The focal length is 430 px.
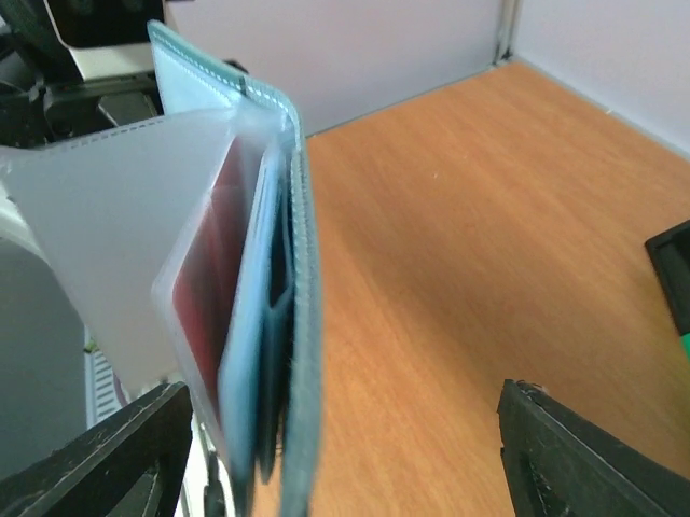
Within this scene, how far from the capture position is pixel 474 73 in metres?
0.884

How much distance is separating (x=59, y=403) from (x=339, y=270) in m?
0.356

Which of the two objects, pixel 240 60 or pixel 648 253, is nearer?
pixel 648 253

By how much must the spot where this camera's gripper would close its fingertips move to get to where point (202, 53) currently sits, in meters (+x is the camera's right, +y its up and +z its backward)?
(-0.040, 0.091, -0.025)

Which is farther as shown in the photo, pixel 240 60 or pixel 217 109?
pixel 240 60

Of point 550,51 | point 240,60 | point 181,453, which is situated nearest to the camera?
point 181,453

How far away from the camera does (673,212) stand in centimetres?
53.5

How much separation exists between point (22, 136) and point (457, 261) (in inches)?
17.54

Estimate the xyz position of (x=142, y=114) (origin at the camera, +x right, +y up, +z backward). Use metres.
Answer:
(-0.085, 0.060, -0.180)

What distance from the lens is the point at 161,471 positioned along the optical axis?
3.26 inches

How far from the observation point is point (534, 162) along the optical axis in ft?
2.056

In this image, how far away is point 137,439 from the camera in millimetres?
72

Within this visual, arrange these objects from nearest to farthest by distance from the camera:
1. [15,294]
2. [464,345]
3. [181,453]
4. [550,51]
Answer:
1. [181,453]
2. [464,345]
3. [15,294]
4. [550,51]

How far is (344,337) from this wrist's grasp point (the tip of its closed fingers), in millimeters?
393

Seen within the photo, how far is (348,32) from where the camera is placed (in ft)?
2.371

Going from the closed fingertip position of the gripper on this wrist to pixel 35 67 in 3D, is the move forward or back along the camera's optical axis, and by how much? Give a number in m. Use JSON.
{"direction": "forward", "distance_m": 0.153}

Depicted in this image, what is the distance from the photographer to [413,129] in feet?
2.347

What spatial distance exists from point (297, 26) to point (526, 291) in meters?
0.537

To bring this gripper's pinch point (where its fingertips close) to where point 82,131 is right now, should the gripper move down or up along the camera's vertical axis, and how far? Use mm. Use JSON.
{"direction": "up", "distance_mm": 90}

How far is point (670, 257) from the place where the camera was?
448mm

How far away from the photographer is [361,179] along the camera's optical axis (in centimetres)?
65.2

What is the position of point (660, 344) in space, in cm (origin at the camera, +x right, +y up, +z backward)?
(32.7, -9.1, -43.1)

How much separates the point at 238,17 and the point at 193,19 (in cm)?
6.7

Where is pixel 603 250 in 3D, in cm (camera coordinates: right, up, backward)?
(31.8, 0.6, -51.2)

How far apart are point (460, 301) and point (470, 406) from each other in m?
0.124

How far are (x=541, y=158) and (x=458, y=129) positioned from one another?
0.141 meters
